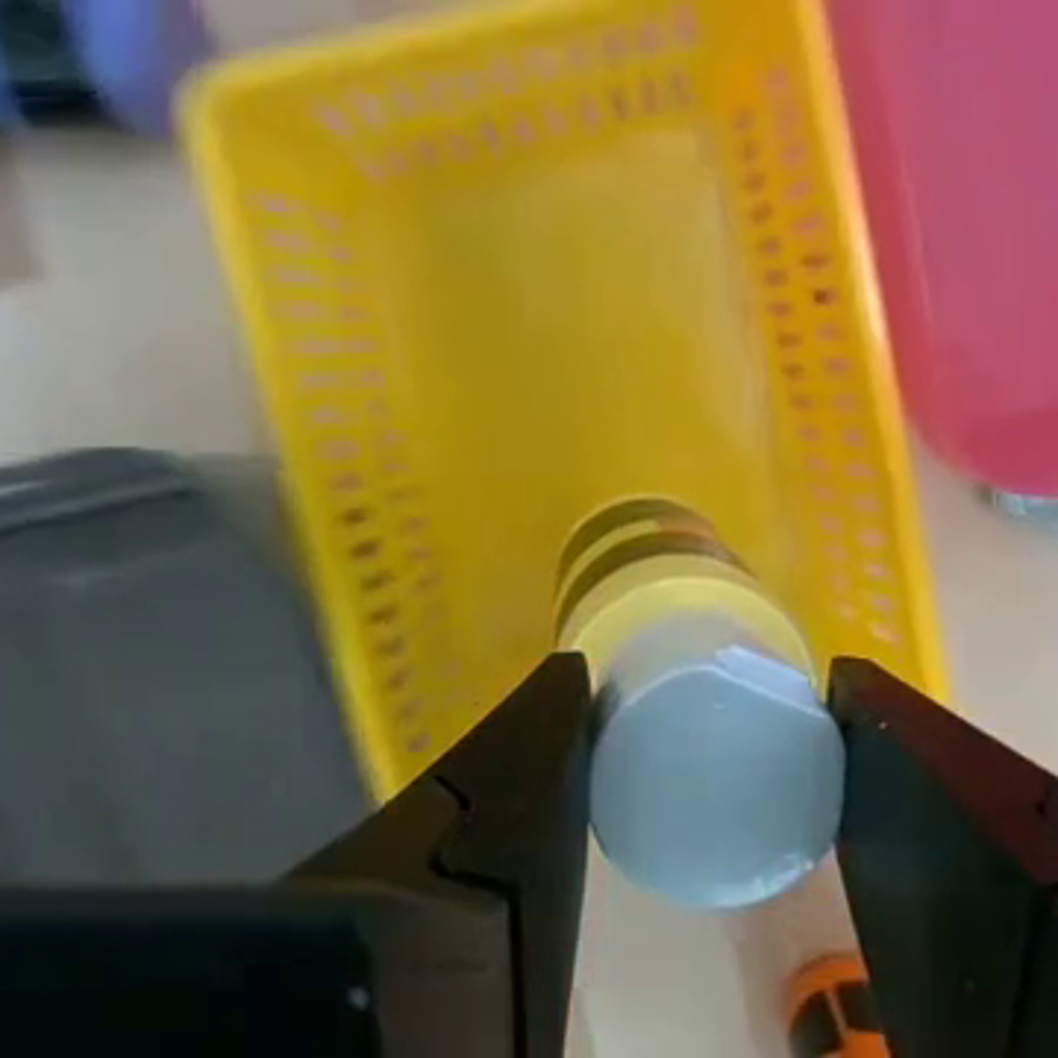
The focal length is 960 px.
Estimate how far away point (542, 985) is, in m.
0.072
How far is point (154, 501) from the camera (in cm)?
23.6
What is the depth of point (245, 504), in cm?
23.7
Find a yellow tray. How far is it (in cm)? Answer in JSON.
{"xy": [533, 186], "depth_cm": 22.3}
